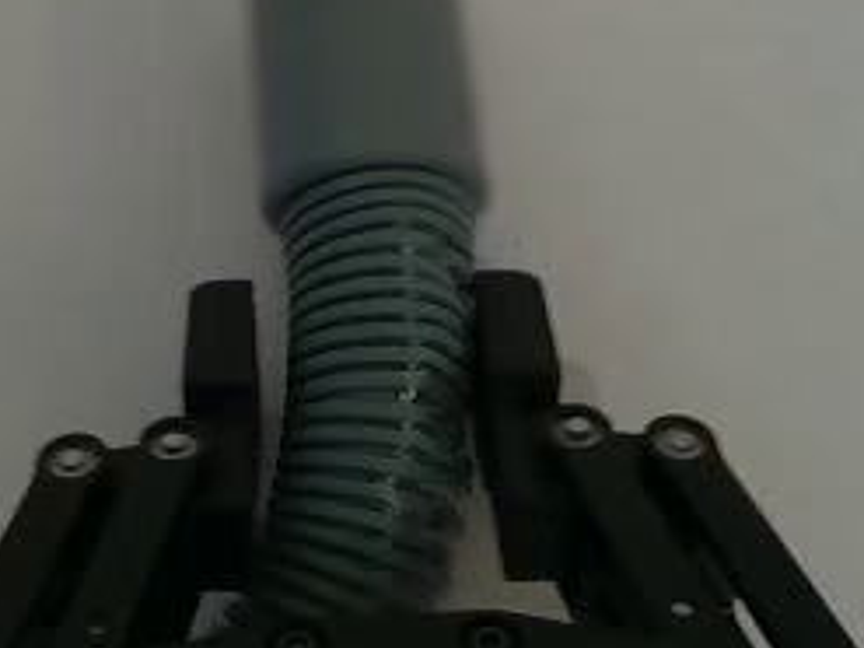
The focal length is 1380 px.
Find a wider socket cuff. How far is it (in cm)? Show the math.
Location: (372, 57)
Opposite edges: (254, 58), (466, 40)
Apparent size = √((466 - 254)² + (58 - 40)²) = 213 px
Real size ≈ 2.7 cm
Depth = focal length · real size / apparent size = 1380 · 2.7 / 213 = 17.5 cm
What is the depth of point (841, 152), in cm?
16.7
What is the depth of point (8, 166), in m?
0.17
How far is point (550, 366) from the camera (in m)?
0.15
